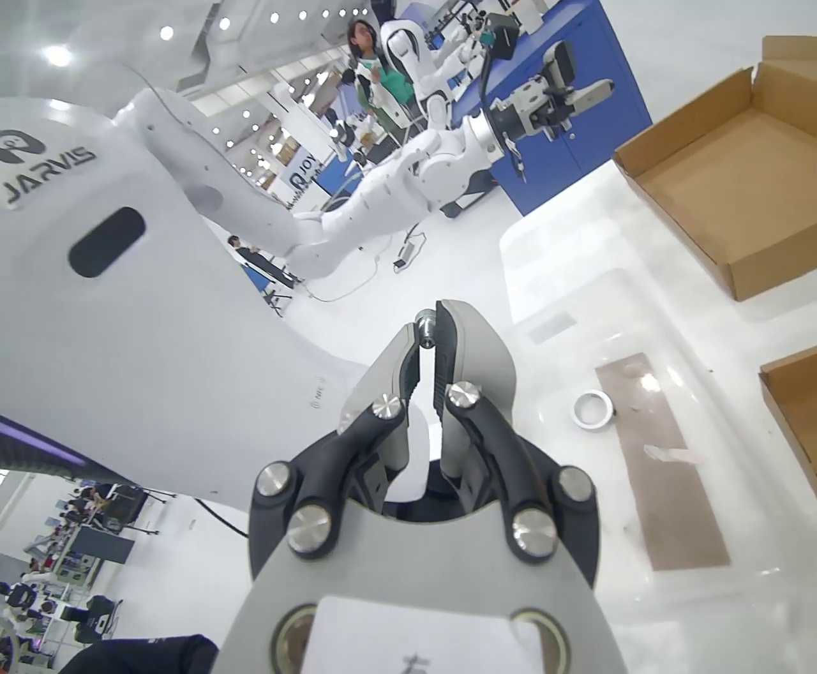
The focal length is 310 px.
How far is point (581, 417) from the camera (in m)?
0.37
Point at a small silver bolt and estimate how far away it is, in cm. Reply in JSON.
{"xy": [310, 525], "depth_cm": 5.7}
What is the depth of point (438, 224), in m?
3.01
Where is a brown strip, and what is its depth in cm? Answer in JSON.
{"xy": [679, 525], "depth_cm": 26.1}
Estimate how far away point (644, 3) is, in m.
2.53
